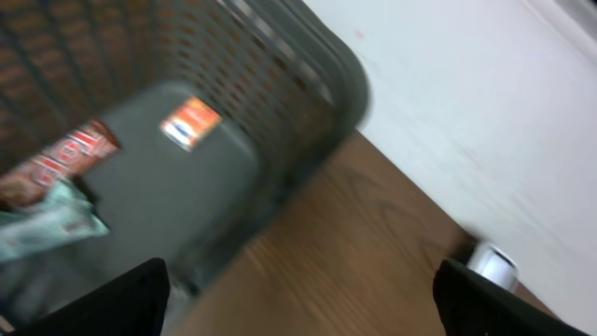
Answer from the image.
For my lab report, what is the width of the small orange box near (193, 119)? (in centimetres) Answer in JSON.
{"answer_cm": 7.8}
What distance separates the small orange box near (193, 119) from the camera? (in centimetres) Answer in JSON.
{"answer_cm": 47.2}
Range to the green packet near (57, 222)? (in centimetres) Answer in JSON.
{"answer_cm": 34.7}
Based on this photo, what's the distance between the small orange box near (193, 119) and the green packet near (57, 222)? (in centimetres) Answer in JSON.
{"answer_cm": 21.9}
